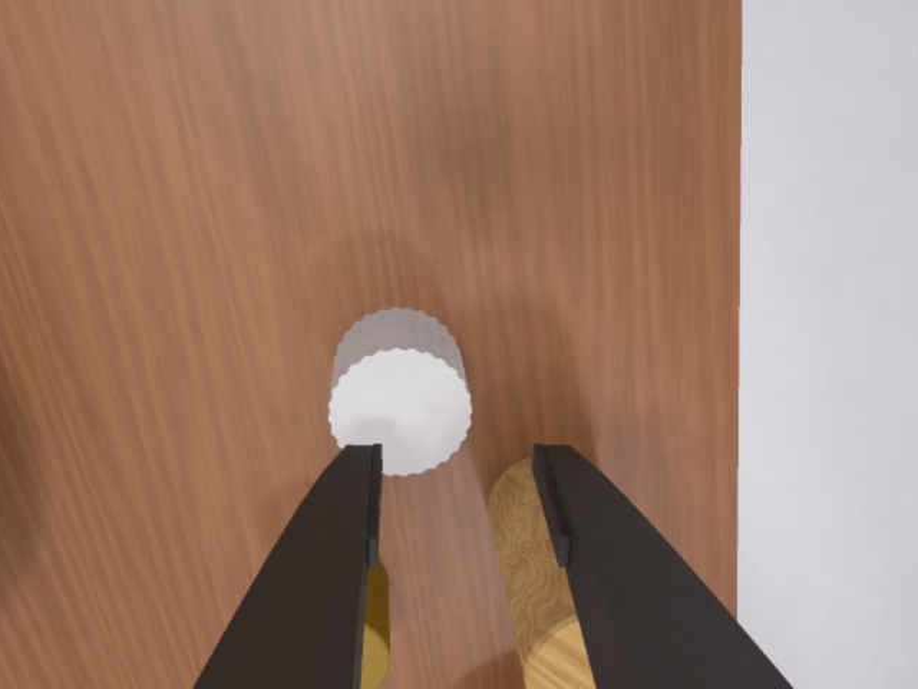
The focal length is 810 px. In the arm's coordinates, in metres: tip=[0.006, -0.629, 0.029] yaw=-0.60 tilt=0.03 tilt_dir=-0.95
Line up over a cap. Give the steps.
Cap: pixel (400, 389)
Spot straight below the gripper: (449, 410)
Error right in the image ≈ -0.012 m
Error up in the image ≈ 0.005 m
Image right, in the arm's axes = (cos(yaw), sin(yaw)) = (cos(-0.60), sin(-0.60)) = (0.825, -0.565)
Image up, in the arm's axes = (-sin(yaw), cos(yaw)) = (0.565, 0.825)
Move = error right · image right + error up · image up = -0.012 · (0.825, -0.565) + 0.005 · (0.565, 0.825) = (-0.007, 0.011) m
Target = tip + move = (0.006, -0.629) + (-0.007, 0.011) = (-0.001, -0.618) m
Length of the move = √((-0.007)² + 0.011²) = 0.013 m
Lined up before moving (within 0.02 m)? 0.013 < 0.02, so yes
